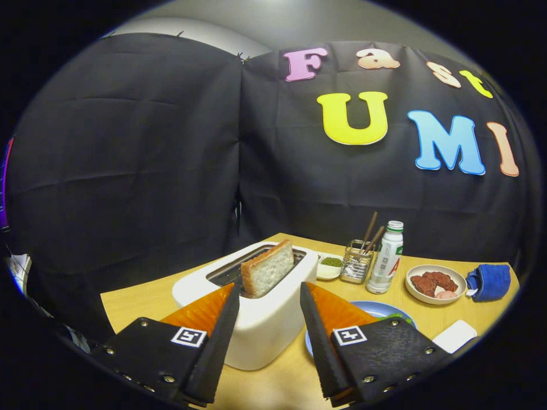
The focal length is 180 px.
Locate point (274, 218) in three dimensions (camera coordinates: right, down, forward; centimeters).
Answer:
(0.7, 7.7, 91.8)

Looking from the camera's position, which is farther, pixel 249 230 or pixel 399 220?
pixel 249 230

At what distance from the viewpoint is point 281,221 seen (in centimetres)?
89.8

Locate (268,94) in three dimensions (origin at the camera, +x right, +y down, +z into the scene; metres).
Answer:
(-0.026, -0.733, 0.878)

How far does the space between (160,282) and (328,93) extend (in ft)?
3.624

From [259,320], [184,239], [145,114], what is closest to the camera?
[259,320]

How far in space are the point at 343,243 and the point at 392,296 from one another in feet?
1.391

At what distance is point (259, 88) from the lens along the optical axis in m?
0.903

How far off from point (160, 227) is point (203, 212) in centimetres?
23.8

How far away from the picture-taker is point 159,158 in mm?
649

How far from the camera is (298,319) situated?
21.3 centimetres

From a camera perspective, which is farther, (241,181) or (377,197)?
(241,181)

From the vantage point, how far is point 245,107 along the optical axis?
961mm

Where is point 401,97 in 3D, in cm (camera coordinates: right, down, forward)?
(58.2, -56.6, 51.9)

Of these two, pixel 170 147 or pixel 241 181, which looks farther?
pixel 241 181

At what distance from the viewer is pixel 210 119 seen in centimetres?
81.4

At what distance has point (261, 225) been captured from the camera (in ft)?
3.172

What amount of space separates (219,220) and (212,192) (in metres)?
0.170

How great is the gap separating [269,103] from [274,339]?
3.609 ft

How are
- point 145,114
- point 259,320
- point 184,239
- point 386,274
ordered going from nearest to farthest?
point 259,320 → point 386,274 → point 145,114 → point 184,239

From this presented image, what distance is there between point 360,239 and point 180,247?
0.806 m

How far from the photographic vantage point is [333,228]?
0.761 meters

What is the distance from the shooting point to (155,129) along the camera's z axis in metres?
0.604
